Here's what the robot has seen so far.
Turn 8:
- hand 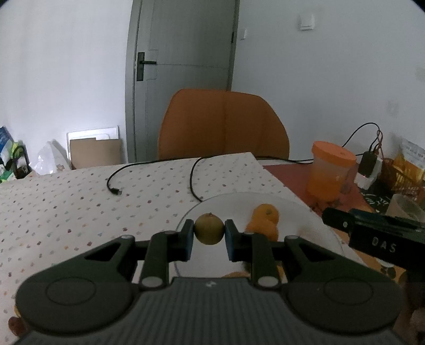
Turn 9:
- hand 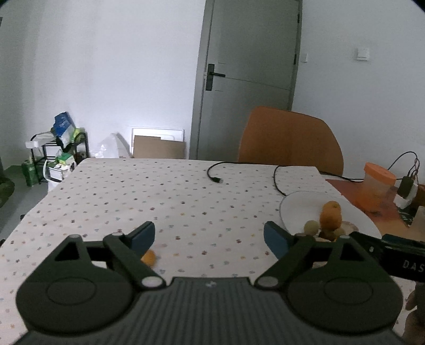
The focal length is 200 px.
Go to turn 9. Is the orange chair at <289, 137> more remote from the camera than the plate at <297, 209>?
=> Yes
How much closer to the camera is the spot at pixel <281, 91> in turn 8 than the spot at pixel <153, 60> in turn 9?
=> 31.7 centimetres
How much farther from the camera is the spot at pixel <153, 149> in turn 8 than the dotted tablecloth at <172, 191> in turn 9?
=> 121.7 centimetres
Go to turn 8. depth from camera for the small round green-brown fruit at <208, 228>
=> 14.0 centimetres
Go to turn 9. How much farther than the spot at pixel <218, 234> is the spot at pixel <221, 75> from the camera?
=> 116.2 centimetres
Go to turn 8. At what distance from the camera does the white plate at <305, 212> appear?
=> 26.2 centimetres
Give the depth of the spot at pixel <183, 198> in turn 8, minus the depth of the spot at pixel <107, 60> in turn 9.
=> -96.8 centimetres
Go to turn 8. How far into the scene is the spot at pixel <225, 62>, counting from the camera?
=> 145.5 centimetres
